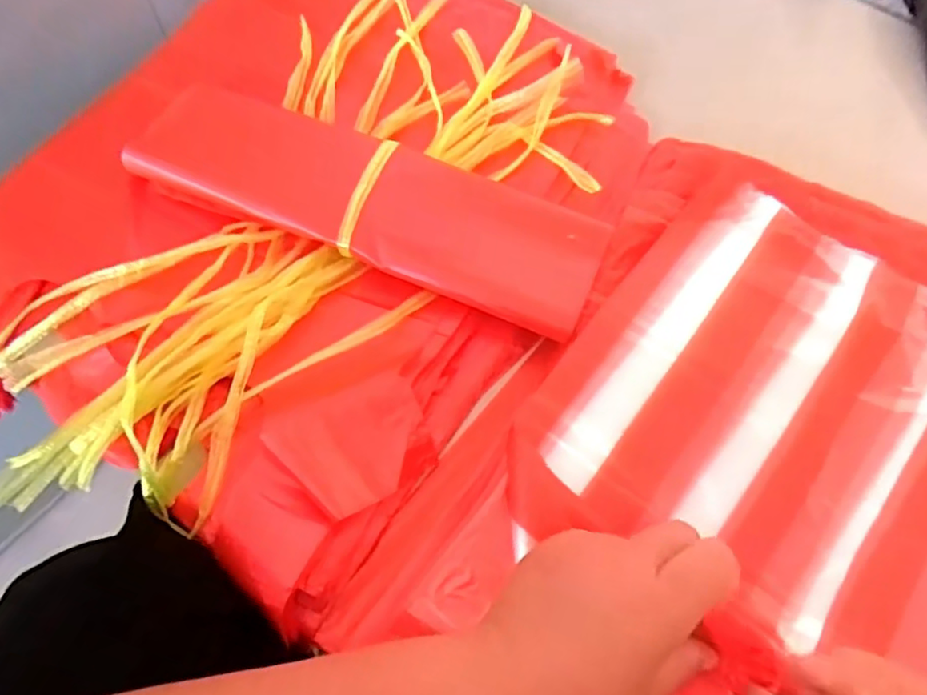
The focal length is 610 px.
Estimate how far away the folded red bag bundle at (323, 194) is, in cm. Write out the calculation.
Edge pixels: (155, 120), (588, 290)
Actual size ≈ 35.6 cm
Size in pixels = sqrt((588 - 155)^2 + (290 - 120)^2) = 465 px
Depth = focal length * actual size / size in pixels = 610 * 35.6 / 465 = 46.7 cm
